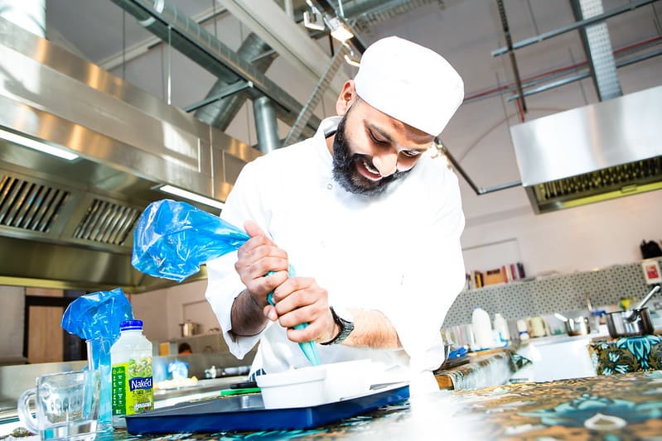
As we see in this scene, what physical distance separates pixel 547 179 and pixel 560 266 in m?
3.01

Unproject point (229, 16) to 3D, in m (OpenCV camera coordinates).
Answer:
(-1.10, -2.22, 5.09)

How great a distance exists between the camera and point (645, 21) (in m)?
5.27

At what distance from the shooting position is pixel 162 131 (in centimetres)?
217

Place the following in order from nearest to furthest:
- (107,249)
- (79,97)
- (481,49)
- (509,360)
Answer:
(79,97) < (509,360) < (107,249) < (481,49)

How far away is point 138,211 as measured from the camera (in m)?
2.67

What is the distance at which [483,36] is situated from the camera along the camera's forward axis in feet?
18.9

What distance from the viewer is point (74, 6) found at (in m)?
4.78

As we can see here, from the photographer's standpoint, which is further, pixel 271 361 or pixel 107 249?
pixel 107 249

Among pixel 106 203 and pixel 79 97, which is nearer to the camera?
pixel 79 97

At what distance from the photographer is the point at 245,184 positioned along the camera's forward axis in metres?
1.24

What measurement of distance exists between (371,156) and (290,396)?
0.69 meters

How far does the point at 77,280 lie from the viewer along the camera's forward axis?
305cm

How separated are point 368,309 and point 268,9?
7.37 ft

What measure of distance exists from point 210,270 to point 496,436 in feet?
2.65

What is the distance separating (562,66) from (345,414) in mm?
6268

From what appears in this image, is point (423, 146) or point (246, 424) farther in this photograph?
point (423, 146)

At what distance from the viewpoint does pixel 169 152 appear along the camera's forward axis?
7.20 ft

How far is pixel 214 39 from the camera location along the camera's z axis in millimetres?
2709

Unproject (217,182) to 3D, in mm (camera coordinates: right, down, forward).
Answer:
(-602, -202, 2475)

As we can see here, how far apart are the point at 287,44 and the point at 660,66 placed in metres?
4.73

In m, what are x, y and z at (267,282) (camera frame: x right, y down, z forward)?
(-0.09, 0.09, 0.65)

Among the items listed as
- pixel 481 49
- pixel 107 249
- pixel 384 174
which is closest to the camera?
pixel 384 174
